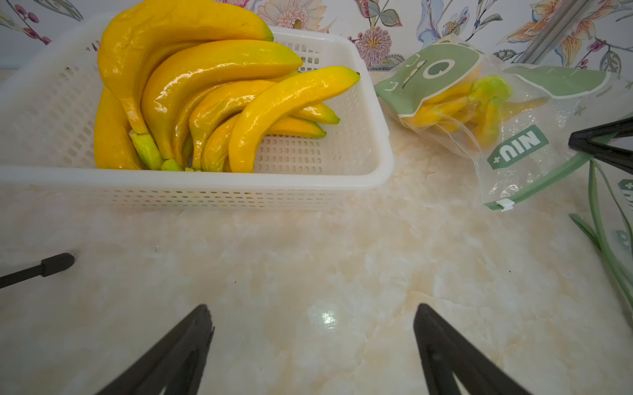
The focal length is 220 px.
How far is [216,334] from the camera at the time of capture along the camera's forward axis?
20.4 centimetres

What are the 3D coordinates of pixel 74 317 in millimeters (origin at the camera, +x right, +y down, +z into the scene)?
(-214, 106, 198)

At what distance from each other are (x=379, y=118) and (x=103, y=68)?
10.04 inches

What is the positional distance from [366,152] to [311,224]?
10.6 centimetres

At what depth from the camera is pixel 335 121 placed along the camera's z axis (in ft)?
0.985

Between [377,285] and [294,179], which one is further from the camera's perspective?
[377,285]

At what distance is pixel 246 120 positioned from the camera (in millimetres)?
233

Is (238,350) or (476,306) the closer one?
(238,350)

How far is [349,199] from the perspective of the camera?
0.303 meters

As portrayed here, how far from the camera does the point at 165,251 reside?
238 millimetres

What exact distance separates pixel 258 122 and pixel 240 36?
9.8 cm

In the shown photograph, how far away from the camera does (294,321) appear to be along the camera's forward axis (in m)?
0.218

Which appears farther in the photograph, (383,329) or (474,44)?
(474,44)

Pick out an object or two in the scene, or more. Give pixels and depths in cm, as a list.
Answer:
- banana [441, 102]: 30.4 cm
- white slider [504, 204]: 26.0 cm

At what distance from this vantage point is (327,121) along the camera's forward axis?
0.969ft

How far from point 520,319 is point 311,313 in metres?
0.233

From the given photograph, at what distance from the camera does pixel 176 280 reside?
22.4 cm

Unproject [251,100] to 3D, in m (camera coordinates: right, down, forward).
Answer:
(-0.066, -0.092, 0.237)
